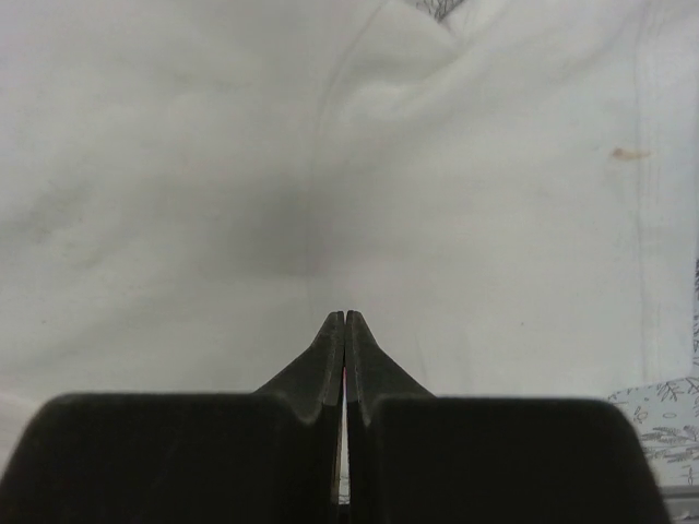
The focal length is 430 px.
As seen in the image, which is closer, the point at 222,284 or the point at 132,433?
the point at 132,433

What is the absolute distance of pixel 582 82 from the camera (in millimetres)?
147

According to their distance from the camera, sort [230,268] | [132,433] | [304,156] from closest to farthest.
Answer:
[132,433] → [304,156] → [230,268]

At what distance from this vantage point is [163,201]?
0.526 feet

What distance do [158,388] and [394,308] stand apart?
0.123 metres

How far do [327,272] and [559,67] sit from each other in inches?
4.44

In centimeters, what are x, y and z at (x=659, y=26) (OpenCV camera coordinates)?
(10.2, -7.9, 14.0)

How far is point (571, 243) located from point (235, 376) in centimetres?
16.4

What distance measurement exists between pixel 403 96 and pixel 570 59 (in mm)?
58

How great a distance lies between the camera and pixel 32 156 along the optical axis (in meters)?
0.150

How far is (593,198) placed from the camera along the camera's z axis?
0.169 metres

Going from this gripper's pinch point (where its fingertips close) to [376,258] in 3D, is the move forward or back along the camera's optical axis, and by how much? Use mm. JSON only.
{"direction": "forward", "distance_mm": 27}

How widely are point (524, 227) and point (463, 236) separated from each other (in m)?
0.025

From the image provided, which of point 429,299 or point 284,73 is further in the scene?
point 429,299

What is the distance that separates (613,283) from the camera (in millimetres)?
192

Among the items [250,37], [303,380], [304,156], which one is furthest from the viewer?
[304,156]

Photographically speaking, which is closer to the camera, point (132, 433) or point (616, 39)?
point (132, 433)

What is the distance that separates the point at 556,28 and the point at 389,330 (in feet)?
0.427

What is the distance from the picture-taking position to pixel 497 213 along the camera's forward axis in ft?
0.556

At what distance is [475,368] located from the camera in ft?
0.692

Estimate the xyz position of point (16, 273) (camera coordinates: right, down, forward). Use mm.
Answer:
(-137, 3, 174)

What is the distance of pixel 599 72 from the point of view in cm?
14.6

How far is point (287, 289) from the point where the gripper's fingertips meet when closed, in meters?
0.043

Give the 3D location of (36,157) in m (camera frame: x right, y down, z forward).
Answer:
(-0.111, -0.039, 0.150)

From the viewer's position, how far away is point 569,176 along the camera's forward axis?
164 mm

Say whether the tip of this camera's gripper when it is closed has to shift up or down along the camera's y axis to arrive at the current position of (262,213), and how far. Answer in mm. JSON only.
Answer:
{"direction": "up", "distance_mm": 40}

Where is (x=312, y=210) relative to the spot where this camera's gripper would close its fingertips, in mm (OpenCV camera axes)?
(-13, -41, 15)
